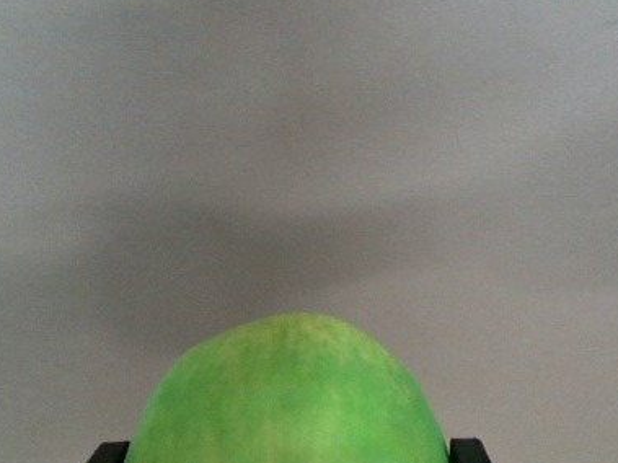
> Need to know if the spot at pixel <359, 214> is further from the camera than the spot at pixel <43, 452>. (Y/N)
N
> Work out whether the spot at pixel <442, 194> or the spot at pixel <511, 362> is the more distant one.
Of the two, the spot at pixel <442, 194> and the spot at pixel <511, 362>, the farther is the spot at pixel <511, 362>.
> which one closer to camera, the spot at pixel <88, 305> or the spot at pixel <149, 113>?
Of the spot at pixel <88, 305> and the spot at pixel <149, 113>, nearest the camera position is the spot at pixel <149, 113>.
